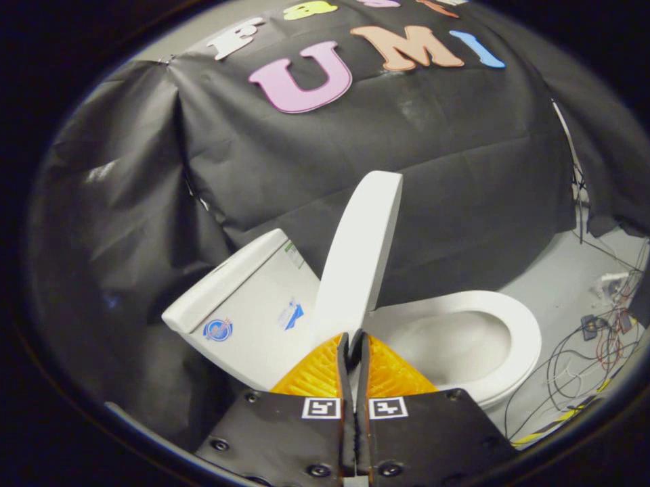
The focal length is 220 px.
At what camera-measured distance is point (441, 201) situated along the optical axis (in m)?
0.608

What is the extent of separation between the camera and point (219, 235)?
647 mm

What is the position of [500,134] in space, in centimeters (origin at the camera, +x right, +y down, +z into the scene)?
(55.3, -43.5, 47.2)

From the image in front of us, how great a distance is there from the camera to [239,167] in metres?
0.643

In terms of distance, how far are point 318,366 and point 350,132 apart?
2.108 ft

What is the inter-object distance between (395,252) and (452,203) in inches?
10.36

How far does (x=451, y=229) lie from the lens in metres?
0.640

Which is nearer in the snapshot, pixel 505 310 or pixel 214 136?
pixel 505 310

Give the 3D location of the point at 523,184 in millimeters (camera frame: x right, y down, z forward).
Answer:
(690, -261, 528)

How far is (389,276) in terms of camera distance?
741 mm

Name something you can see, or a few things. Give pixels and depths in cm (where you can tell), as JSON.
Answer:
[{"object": "grey floor", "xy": [562, 277]}, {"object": "bowl", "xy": [454, 345], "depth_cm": 38.1}, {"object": "toilet lid", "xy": [359, 253]}]

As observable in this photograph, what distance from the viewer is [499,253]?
652mm

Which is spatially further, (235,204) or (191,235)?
(235,204)

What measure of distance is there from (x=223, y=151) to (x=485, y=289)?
3.792ft

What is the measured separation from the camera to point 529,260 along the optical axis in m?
0.651

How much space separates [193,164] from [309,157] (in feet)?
1.341

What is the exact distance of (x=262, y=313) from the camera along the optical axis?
0.372m

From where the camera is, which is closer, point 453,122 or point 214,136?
point 453,122
